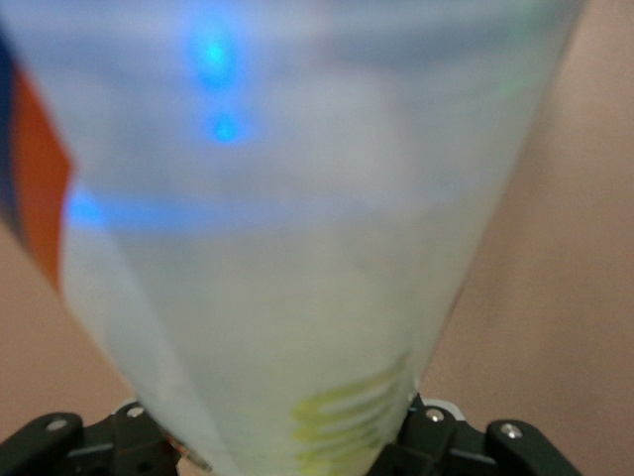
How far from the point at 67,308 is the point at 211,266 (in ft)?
0.452

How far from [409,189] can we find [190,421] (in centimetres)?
15.3

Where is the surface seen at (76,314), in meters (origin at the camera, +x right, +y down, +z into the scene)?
(-0.148, 0.044, 0.232)

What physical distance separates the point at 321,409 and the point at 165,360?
7.0 cm

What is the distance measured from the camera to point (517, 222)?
0.959 ft

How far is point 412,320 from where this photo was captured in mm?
215

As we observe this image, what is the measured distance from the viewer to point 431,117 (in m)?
0.218

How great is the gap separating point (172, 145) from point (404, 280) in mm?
134

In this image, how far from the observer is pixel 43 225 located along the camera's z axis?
20.5 cm

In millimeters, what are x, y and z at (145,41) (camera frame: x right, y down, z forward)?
(-72, -82, 156)

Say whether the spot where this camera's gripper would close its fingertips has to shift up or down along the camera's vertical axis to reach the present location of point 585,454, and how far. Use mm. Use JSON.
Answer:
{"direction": "down", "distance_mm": 40}

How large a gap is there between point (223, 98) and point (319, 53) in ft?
0.157

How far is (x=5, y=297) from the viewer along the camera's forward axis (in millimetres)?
243

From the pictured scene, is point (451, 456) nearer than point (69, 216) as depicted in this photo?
Yes

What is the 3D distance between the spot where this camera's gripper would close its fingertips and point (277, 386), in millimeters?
46

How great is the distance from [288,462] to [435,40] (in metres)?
0.216

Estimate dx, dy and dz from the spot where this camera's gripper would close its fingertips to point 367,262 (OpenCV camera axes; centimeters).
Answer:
(3.3, -5.3, 2.1)

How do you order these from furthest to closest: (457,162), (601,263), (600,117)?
(600,117) → (601,263) → (457,162)

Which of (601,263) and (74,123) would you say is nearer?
(74,123)

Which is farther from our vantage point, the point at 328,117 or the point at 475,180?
the point at 475,180

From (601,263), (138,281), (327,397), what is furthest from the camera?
(601,263)

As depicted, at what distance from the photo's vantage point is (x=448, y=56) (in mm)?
223

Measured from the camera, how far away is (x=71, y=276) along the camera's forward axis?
0.180 metres

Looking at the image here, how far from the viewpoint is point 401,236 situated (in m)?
0.205

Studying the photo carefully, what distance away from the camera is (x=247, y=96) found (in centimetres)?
16.5

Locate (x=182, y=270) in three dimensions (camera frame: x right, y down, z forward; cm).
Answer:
(-5.8, 1.2, 16.2)

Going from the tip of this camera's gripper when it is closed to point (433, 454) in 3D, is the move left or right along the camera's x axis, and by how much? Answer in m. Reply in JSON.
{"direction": "right", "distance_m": 0.038}
